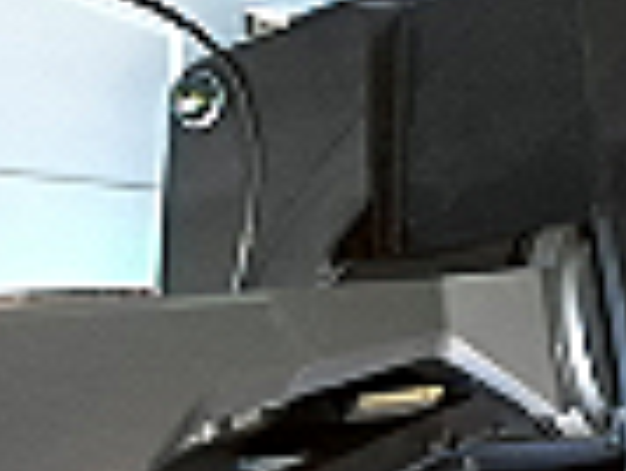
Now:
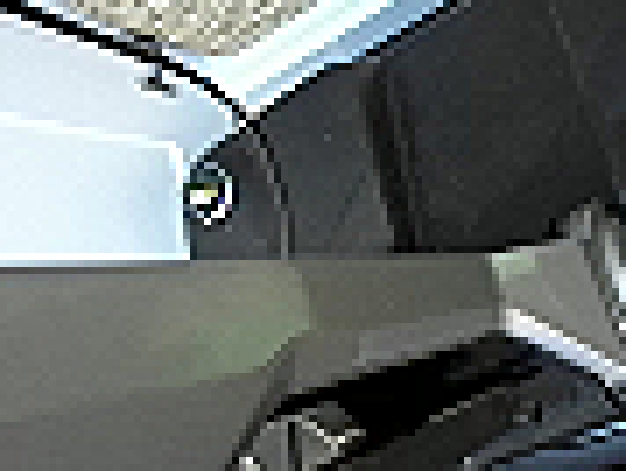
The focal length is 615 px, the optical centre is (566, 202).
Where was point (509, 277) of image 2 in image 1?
[459, 304]
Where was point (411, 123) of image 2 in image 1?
[415, 81]
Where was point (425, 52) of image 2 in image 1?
[447, 11]
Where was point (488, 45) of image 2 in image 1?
[509, 24]
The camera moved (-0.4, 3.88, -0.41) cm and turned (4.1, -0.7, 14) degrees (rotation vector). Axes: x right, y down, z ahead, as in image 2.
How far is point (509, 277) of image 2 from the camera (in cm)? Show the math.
Same point in image 1: (459, 304)
Lens distortion: small
Corrected for the turn = (459, 304) rotated by (-4.1, 0.7, -14) degrees = (499, 372)
Disparity in y = 372 - 277 = 95 px
Pixels from centre = 372 - 202 = 170 px
Depth = (focal length × move down - pixels from centre × move ahead) / disparity = (615 × 3.88 - 170 × (-0.41)) / 95 = (2386.2 - (-69.7)) / 95 = 2455.9 / 95 = 25.9 cm
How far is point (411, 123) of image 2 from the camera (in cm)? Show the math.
Same point in image 1: (415, 81)
Lens distortion: small
Corrected for the turn = (415, 81) rotated by (-4.1, 0.7, -14) degrees = (405, 165)
Disparity in y = 165 - 123 = 42 px
Pixels from centre = 165 - 202 = -37 px
Depth = (focal length × move down - pixels from centre × move ahead) / disparity = (615 × 3.88 - (-37) × (-0.41)) / 42 = (2386.2 - 15.17) / 42 = 2371.03 / 42 = 56.5 cm
